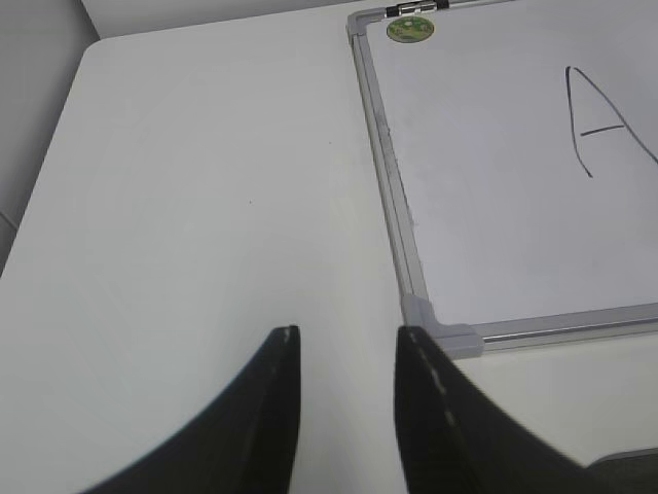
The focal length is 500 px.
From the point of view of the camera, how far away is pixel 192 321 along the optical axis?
0.397 meters

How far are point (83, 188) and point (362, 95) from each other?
30.2cm

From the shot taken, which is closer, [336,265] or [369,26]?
[336,265]

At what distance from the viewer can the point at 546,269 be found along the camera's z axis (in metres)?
0.387

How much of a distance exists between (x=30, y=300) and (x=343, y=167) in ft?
0.968

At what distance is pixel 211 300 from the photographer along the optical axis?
40.8 centimetres

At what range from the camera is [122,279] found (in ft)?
1.408

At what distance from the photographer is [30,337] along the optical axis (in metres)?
0.404

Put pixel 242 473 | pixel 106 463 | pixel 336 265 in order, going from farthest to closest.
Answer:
pixel 336 265 → pixel 106 463 → pixel 242 473

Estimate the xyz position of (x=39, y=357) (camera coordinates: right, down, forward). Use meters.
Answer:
(-0.222, 0.098, 0.391)

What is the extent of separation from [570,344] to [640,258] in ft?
0.305

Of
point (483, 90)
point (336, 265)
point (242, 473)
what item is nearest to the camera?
point (242, 473)

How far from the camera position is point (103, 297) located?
420mm

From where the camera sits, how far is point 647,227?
401 mm

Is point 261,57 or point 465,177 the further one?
point 261,57

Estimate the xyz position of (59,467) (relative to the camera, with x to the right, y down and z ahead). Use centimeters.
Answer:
(-17.9, 15.7, 33.8)

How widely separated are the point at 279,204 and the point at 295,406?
0.361m

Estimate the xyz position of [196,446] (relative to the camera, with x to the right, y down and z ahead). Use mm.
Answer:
(-19, 30, 72)

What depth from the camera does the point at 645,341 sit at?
352mm

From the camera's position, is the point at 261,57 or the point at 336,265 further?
the point at 261,57

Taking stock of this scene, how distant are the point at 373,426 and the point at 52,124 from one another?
51.7cm

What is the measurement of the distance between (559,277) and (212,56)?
1.556 feet

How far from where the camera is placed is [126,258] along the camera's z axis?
443 millimetres
